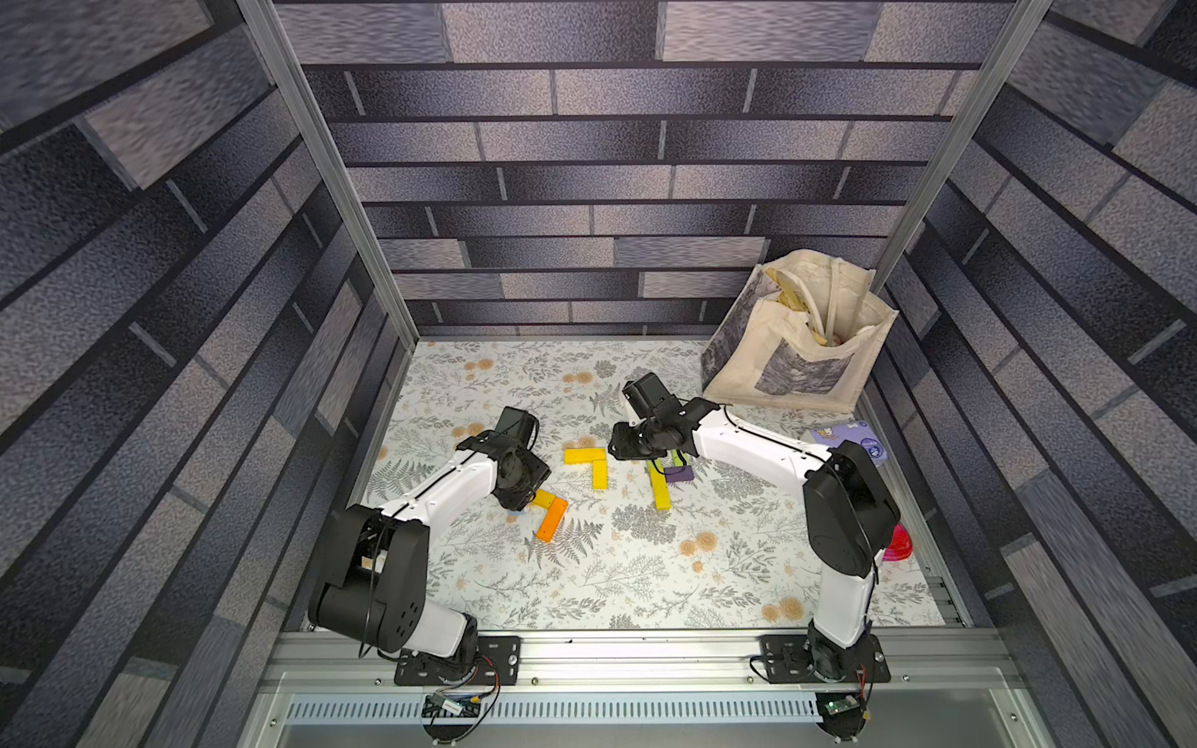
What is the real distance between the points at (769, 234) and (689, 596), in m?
0.796
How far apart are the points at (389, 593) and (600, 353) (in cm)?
84.3
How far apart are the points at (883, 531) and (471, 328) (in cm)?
106.3
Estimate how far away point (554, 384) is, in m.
1.139
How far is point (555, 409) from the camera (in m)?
1.090
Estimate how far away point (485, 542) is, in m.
0.887
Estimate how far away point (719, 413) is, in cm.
65.2
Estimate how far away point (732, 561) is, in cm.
86.2
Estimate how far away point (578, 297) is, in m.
1.176
